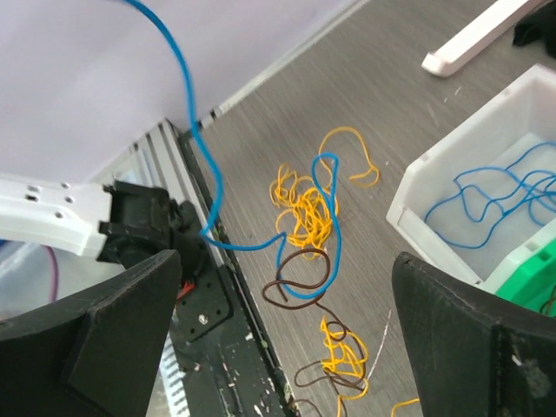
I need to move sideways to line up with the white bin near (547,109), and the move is 231 mm right.
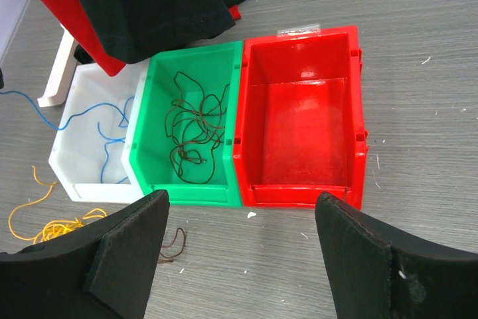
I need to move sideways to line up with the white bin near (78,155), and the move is 220 mm left.
